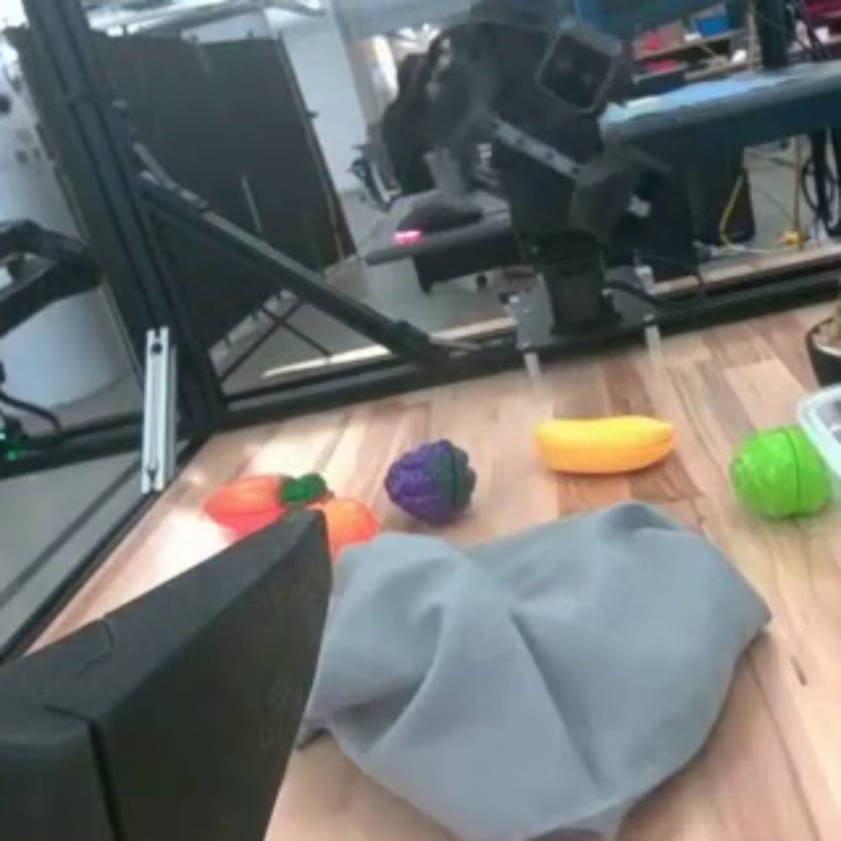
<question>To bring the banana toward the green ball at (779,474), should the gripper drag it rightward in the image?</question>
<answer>yes</answer>
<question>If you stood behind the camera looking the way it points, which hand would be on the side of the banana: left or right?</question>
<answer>right</answer>
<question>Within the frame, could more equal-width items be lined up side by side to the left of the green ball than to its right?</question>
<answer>yes</answer>
